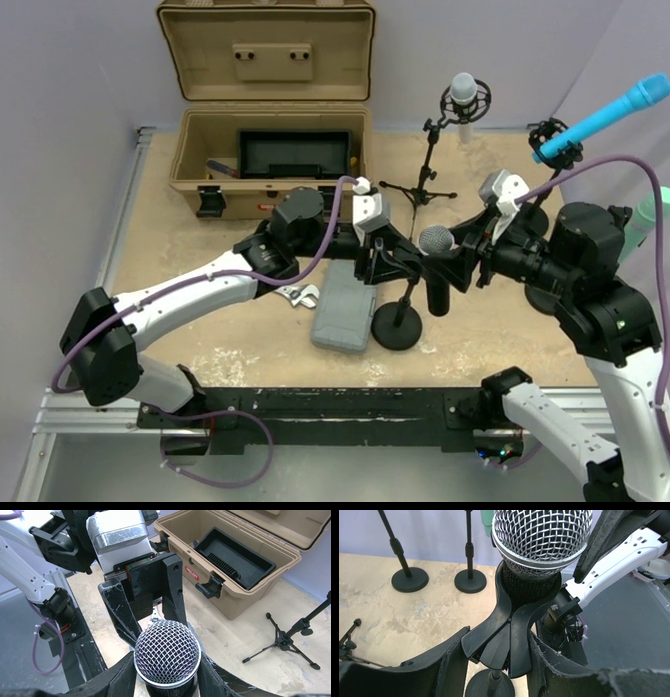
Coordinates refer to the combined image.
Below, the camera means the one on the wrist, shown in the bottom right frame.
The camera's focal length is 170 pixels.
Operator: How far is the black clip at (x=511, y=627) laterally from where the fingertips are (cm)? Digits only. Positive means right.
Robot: +1.1
